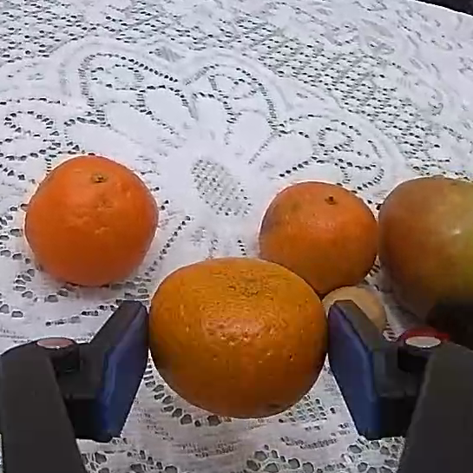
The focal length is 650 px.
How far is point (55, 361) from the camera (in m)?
0.10
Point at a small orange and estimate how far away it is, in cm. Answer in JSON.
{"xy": [89, 219], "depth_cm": 21.0}
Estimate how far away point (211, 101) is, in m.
0.35
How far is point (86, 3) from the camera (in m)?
0.39
